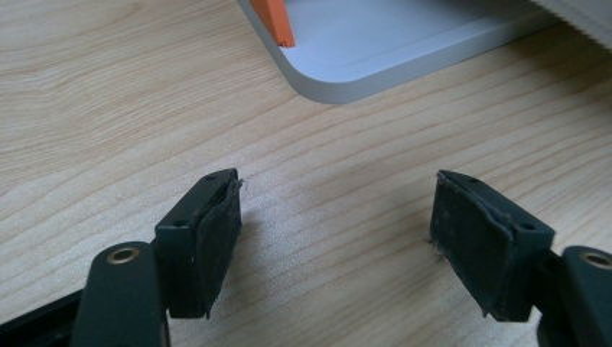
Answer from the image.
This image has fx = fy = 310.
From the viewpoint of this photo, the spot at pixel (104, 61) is 5.8 in away.
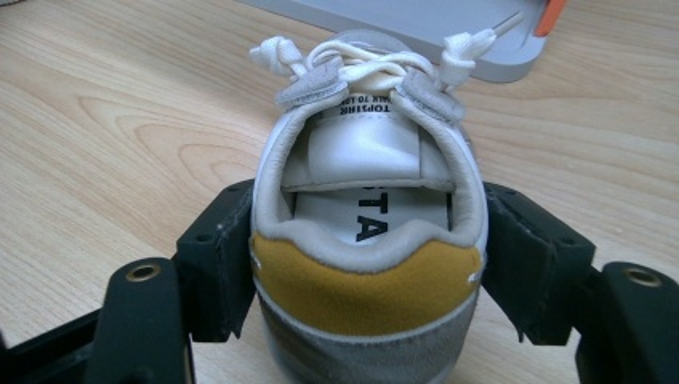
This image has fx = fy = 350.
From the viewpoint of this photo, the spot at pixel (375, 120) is 3.3 in away.
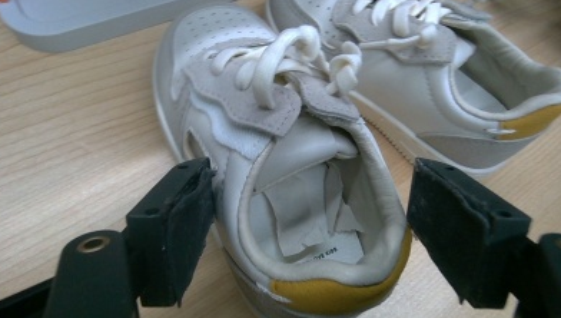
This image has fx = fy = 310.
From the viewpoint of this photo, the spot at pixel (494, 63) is 6.3 in away.
